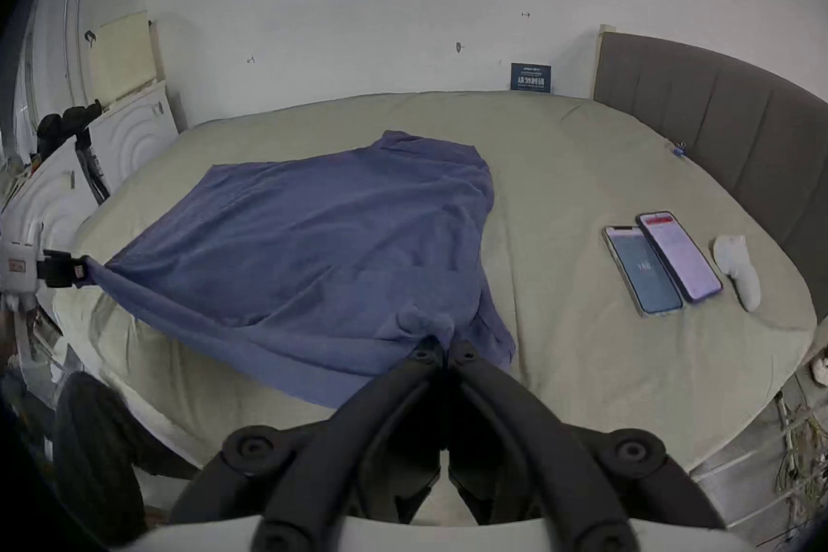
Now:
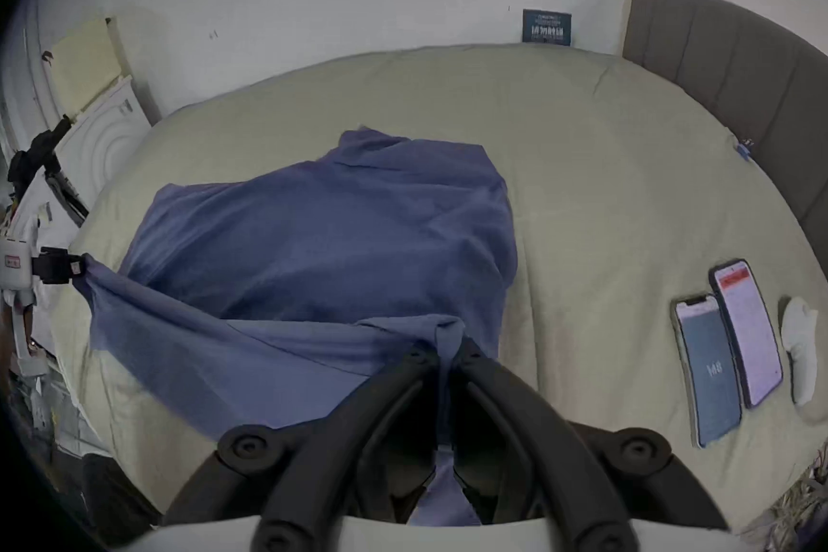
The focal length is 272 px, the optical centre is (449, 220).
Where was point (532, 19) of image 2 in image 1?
[518, 71]
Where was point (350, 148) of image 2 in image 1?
[390, 139]
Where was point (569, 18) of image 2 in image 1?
[549, 70]
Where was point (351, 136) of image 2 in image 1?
[390, 133]
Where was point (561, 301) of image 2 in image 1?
[522, 219]
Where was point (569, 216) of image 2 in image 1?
[529, 183]
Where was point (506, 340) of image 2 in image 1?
[488, 234]
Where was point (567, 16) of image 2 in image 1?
[547, 68]
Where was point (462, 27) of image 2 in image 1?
[462, 77]
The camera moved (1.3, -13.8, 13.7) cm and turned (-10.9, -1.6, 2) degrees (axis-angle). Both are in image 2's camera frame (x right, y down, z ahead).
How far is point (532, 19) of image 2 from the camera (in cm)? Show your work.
In image 1: (518, 71)
Lens distortion: too large to triangulate
Estimated depth ≈ 72.7 cm
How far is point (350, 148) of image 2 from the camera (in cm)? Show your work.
In image 1: (390, 139)
Lens distortion: small
Without the rotation = (390, 139) rotated by (10.9, 1.6, -2) degrees = (390, 81)
Disparity in y = 81 − 148 = -67 px
Pixels from centre = 81 − 220 = -139 px
Depth = (focal length × move down − pixels from centre × move ahead) ÷ disparity = (272 × (-13.8) − (-139) × 13.7) ÷ (-67) = (-3753.6 − (-1904.3)) ÷ (-67) = -1849.3 ÷ (-67) = 27.6 cm
